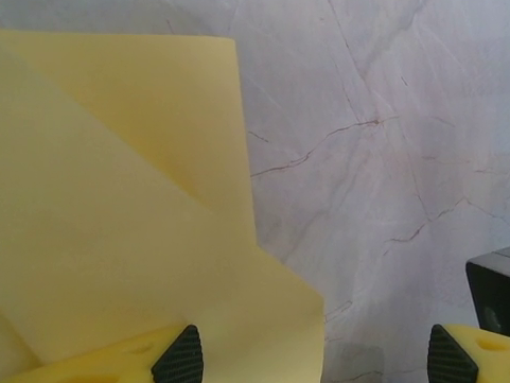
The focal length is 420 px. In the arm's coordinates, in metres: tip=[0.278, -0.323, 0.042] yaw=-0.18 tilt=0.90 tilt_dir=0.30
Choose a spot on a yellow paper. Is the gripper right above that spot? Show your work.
Yellow paper: pixel (100, 254)
Spot straight below the gripper: (253, 322)
Offset right in the image ~ -0.037 m
Offset up in the image ~ 0.025 m
Image right, in the arm's axes = (cos(yaw), sin(yaw)) = (cos(-0.18), sin(-0.18)) = (0.984, -0.179)
Image up, in the arm's axes = (-sin(yaw), cos(yaw)) = (0.179, 0.984)
Move = offset right * image right + offset up * image up = -0.037 * (0.984, -0.179) + 0.025 * (0.179, 0.984) = (-0.032, 0.031) m
New position = tip + move = (0.278, -0.323) + (-0.032, 0.031) = (0.246, -0.292) m
Distance to move = sqrt((-0.032)**2 + 0.031**2) = 0.045 m
Lined up (within 0.02 m)? 0.045 >= 0.02, so no
